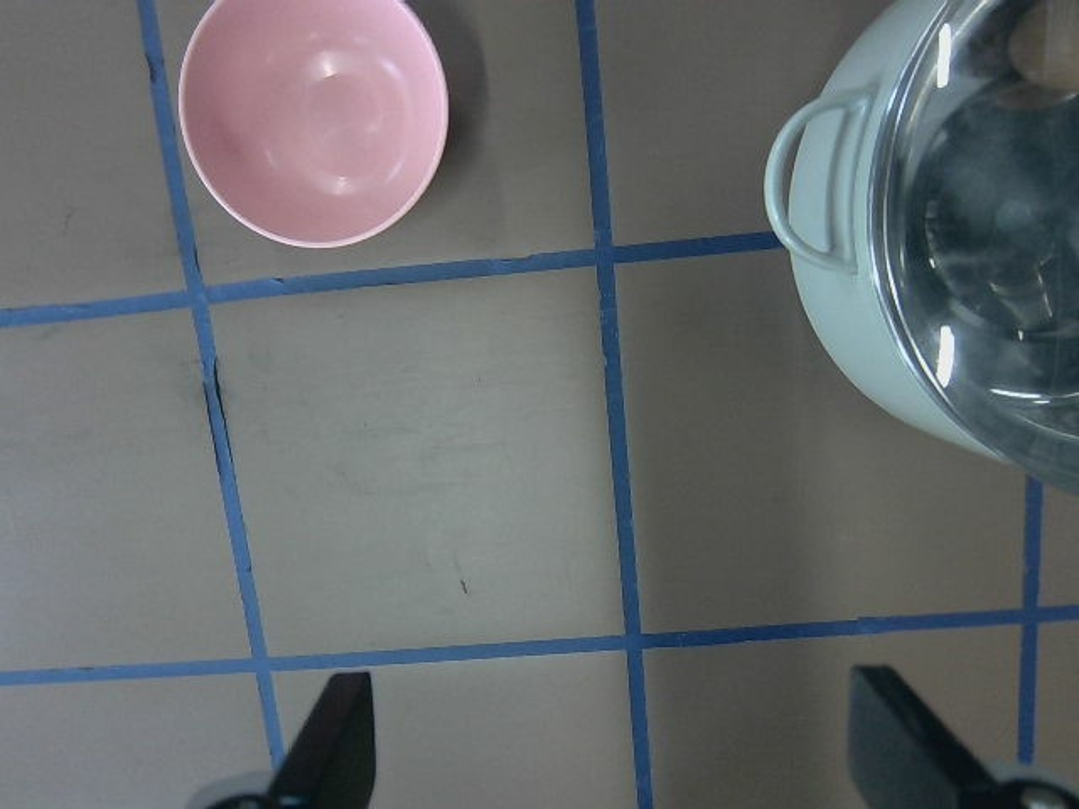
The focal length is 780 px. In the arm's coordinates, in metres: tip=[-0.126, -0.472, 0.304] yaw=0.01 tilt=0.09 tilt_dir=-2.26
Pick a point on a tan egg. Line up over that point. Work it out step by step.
Tan egg: pixel (1042, 46)
Spot straight below the gripper: (596, 414)
Offset right in the image ≈ 0.196 m
Offset up in the image ≈ 0.181 m
Image right, in the arm's axes = (cos(yaw), sin(yaw)) = (cos(0.01), sin(0.01)) = (1.000, 0.010)
Image up, in the arm's axes = (-sin(yaw), cos(yaw)) = (-0.010, 1.000)
Move = offset right × image right + offset up × image up = 0.196 × (1.000, 0.010) + 0.181 × (-0.010, 1.000) = (0.194, 0.183) m
Target = tip + move = (-0.126, -0.472) + (0.194, 0.183) = (0.068, -0.289) m
Distance to move = √(0.194² + 0.183²) = 0.267 m
Already lined up (within 0.02 m)? 0.267 ≥ 0.02, so no
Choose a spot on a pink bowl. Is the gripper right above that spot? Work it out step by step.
Pink bowl: pixel (316, 105)
Spot straight below the gripper: (596, 414)
Offset right in the image ≈ -0.152 m
Offset up in the image ≈ 0.173 m
Image right, in the arm's axes = (cos(yaw), sin(yaw)) = (cos(0.01), sin(0.01)) = (1.000, 0.010)
Image up, in the arm's axes = (-sin(yaw), cos(yaw)) = (-0.010, 1.000)
Move = offset right × image right + offset up × image up = -0.152 × (1.000, 0.010) + 0.173 × (-0.010, 1.000) = (-0.154, 0.171) m
Target = tip + move = (-0.126, -0.472) + (-0.154, 0.171) = (-0.280, -0.301) m
Distance to move = √((-0.154)² + 0.171²) = 0.230 m
Lined up (within 0.02 m)? 0.230 ≥ 0.02, so no
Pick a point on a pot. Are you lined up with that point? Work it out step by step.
Pot: pixel (928, 228)
Spot straight below the gripper: (596, 414)
Offset right in the image ≈ 0.166 m
Offset up in the image ≈ 0.103 m
Image right, in the arm's axes = (cos(yaw), sin(yaw)) = (cos(0.01), sin(0.01)) = (1.000, 0.010)
Image up, in the arm's axes = (-sin(yaw), cos(yaw)) = (-0.010, 1.000)
Move = offset right × image right + offset up × image up = 0.166 × (1.000, 0.010) + 0.103 × (-0.010, 1.000) = (0.165, 0.105) m
Target = tip + move = (-0.126, -0.472) + (0.165, 0.105) = (0.039, -0.367) m
Distance to move = √(0.165² + 0.105²) = 0.196 m
Lined up (within 0.02 m)? 0.196 ≥ 0.02, so no
